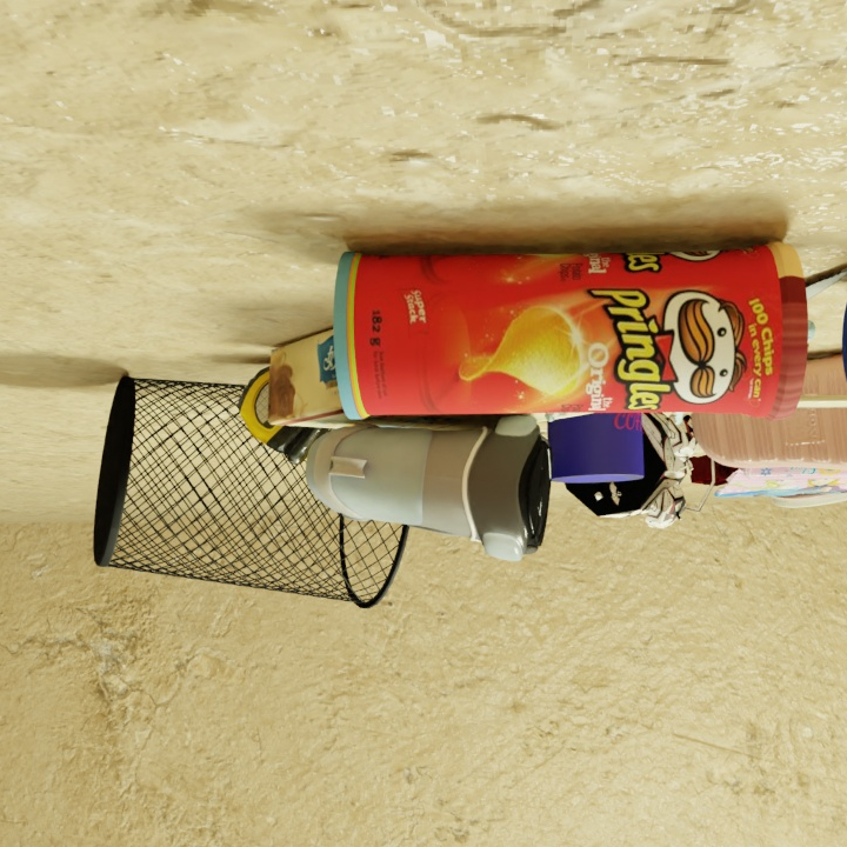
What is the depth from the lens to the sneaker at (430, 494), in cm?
76.3
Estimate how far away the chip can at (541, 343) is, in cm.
52.3
